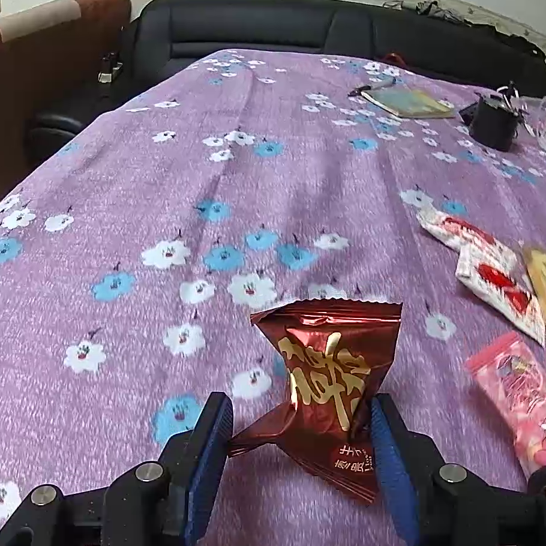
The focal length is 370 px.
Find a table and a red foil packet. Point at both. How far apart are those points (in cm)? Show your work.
Table: at (124, 191), depth ≈ 23.4 cm
Red foil packet: at (325, 371), depth ≈ 11.3 cm
Difference in the image plane ≈ 16.7 cm
Depth difference = 23.4 - 11.3 = 12.1 cm
Total distance = √(difference in the image plane² + depth difference²) = √(16.7² + 12.1²) = 20.6 cm
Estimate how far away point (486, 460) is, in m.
0.137
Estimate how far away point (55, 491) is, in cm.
6.4
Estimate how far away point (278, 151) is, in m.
0.285
